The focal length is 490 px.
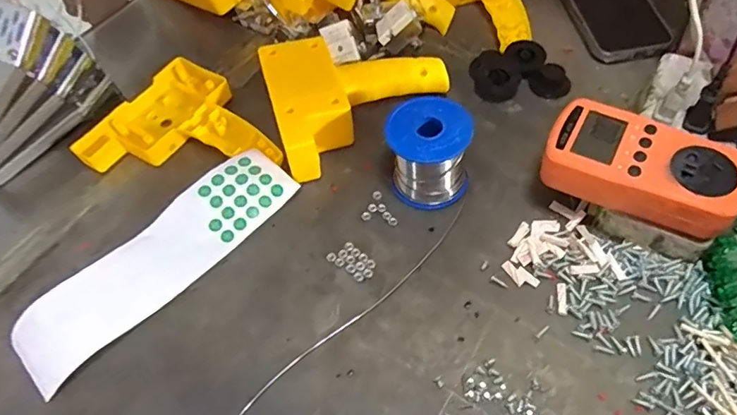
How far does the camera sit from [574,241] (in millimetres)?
346

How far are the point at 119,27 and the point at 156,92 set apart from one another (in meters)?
0.150

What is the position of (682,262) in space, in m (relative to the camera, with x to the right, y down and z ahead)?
(0.226, 0.040, 0.326)

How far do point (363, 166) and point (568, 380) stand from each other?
231mm

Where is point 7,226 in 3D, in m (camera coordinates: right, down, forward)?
(-0.293, 0.017, 0.432)

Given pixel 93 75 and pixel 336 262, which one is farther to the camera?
pixel 93 75

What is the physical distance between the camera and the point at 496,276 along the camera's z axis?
34.5 cm

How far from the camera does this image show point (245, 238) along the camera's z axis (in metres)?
0.385

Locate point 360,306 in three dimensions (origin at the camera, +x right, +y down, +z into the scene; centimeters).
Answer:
(-0.4, 7.1, 34.6)

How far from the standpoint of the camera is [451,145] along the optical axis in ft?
1.132

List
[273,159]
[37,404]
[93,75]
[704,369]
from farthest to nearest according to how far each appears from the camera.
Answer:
[93,75], [273,159], [37,404], [704,369]

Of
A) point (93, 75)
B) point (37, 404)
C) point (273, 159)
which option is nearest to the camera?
point (37, 404)

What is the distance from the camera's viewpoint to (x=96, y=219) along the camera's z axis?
0.413 m

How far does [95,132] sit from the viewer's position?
0.439m

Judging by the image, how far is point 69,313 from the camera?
1.199 feet

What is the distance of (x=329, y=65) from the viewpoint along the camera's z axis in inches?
17.08

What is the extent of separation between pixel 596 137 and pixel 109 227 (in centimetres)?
37.5

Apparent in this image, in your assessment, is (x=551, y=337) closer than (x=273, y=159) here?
Yes

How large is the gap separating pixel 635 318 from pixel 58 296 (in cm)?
40.4

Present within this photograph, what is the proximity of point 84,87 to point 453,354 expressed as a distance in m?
0.394

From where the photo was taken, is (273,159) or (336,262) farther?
(273,159)

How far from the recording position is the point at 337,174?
1.366 feet

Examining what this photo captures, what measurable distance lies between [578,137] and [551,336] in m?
0.139
